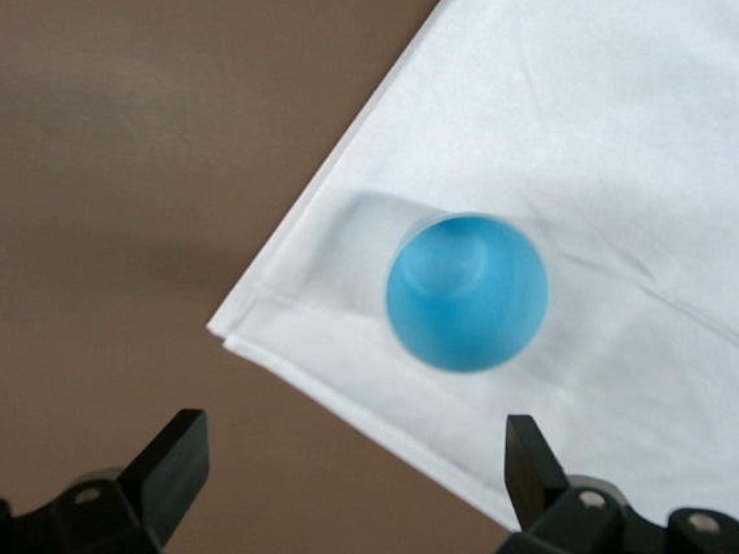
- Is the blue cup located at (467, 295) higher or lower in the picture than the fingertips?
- higher
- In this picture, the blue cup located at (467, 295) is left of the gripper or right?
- right
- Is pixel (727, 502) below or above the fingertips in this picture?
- below
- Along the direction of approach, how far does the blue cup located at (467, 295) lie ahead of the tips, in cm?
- 14.9 centimeters
